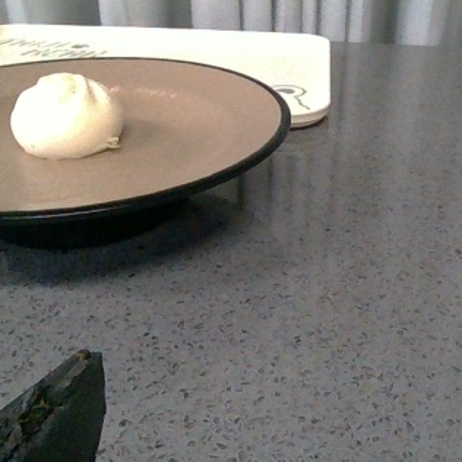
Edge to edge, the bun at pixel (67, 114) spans 5.7 cm.
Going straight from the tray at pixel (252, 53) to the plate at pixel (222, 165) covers 38.9 cm.
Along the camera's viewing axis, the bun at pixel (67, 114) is 28.9 cm out.
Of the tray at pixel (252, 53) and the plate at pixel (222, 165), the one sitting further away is the tray.
